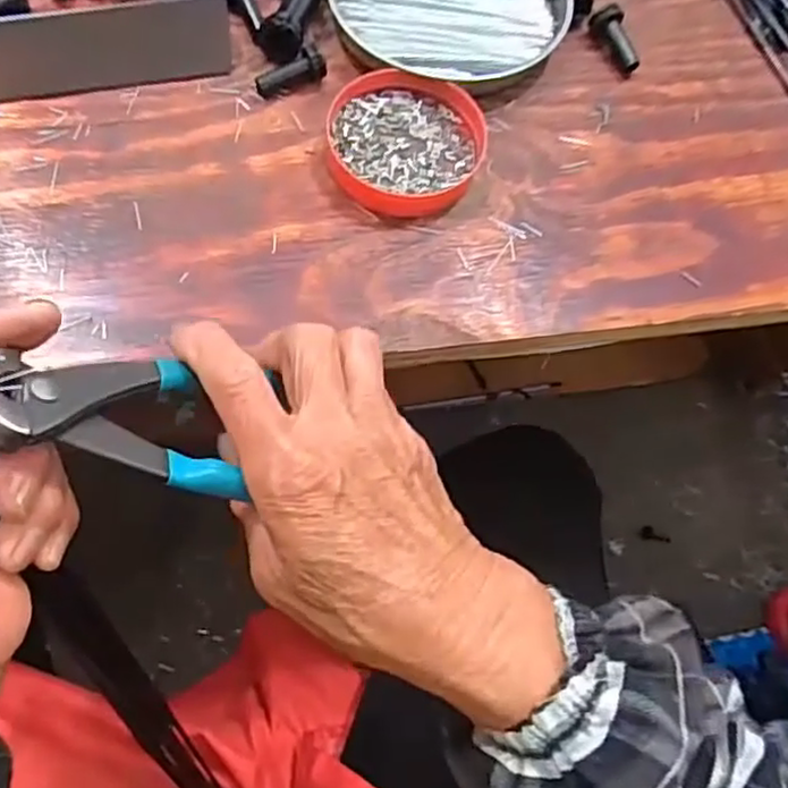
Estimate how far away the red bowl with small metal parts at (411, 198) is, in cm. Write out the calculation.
Opposite edges: (327, 143), (487, 143)
True size ≈ 8.1 cm
Apparent size = 487 − 327 = 160 px
Focal length ≈ 750 px
Depth = focal length × true size / apparent size = 750 × 8.1 / 160 = 38.0 cm
